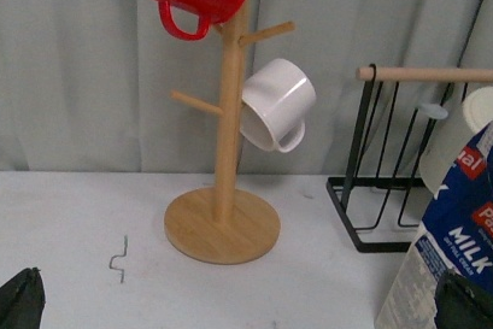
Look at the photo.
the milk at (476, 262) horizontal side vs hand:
right
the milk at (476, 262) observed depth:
314 millimetres
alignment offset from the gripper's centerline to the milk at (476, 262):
right: 182 millimetres / down: 138 millimetres
